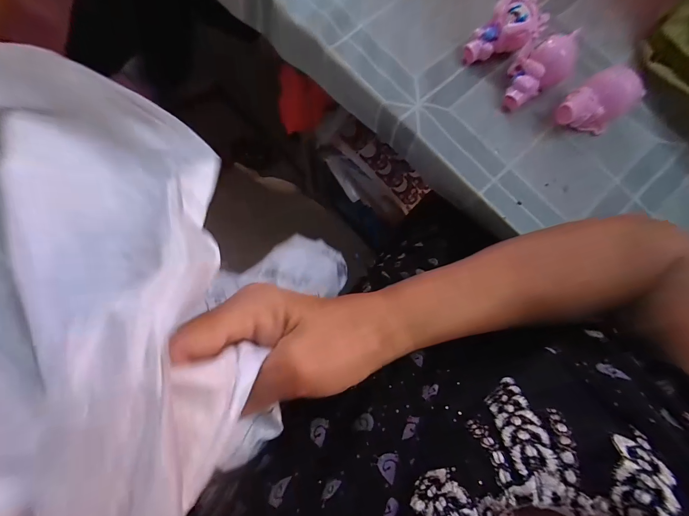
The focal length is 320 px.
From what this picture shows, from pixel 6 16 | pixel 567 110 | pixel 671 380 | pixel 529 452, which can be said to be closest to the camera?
pixel 529 452

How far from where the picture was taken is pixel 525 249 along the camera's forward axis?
0.199 meters

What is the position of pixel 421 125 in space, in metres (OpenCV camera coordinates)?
(0.096, -0.165, 0.396)

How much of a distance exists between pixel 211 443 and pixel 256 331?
0.051m

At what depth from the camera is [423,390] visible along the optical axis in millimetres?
189

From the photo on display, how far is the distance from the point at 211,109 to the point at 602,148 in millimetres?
983

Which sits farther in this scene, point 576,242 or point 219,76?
point 219,76

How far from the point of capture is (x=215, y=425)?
4.54 inches

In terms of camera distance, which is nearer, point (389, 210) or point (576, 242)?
point (576, 242)

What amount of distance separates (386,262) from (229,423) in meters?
0.397

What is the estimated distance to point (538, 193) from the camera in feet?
1.269

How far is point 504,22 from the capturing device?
0.379 meters

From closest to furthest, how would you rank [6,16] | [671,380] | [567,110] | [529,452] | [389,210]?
[529,452], [671,380], [567,110], [6,16], [389,210]

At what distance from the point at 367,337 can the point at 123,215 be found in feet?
0.645

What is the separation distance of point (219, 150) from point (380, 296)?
1008 mm

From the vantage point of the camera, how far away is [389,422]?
17.7 centimetres

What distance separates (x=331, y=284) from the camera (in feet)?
1.416

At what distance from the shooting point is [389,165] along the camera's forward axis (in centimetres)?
78.9

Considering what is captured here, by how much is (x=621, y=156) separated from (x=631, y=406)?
364mm

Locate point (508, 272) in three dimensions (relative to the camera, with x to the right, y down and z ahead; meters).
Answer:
(0.103, 0.009, 0.199)

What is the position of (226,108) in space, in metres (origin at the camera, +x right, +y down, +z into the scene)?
(-0.362, -0.458, 0.977)

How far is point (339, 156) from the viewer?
0.798m

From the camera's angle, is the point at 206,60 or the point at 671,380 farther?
the point at 206,60
